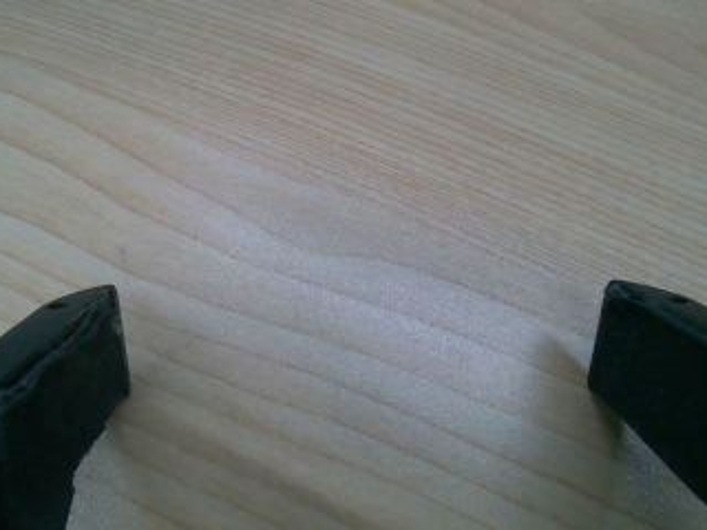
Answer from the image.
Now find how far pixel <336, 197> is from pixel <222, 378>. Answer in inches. 2.0 in.
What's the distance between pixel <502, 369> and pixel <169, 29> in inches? 5.3 in.
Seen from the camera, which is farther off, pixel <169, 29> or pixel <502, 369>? Pixel <169, 29>.
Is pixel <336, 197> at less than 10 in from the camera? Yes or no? Yes.
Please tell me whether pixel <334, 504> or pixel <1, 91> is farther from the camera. Pixel <1, 91>.
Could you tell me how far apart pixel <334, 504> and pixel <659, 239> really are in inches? 3.8 in.
